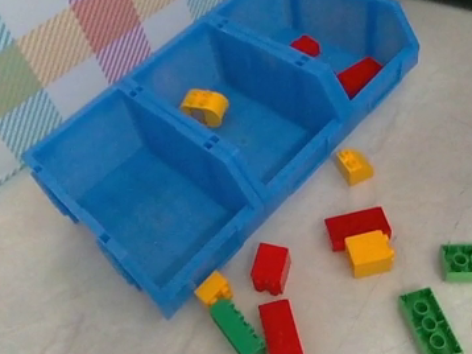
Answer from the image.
Someone mistakenly called the bigger of these two the smaller one. Which did they call smaller, the blue tray at pixel column 172, row 192 or the green brick at pixel column 438, row 346?
Answer:
the blue tray
If you rescaled a life-size picture of the green brick at pixel column 438, row 346 to the real size of the blue tray at pixel column 172, row 192, would it get bigger?
Answer:
yes
Which direction, as seen by the camera, would carry the red lego at pixel column 272, row 264 away from the green brick at pixel column 438, row 346 rather than toward it: right or left?
Answer:
left
Suppose the green brick at pixel column 438, row 346 stays put and the red lego at pixel column 272, row 264 gets nudged toward it. Seen from the camera, does the red lego at pixel column 272, row 264 slide left or right?
Answer:
right
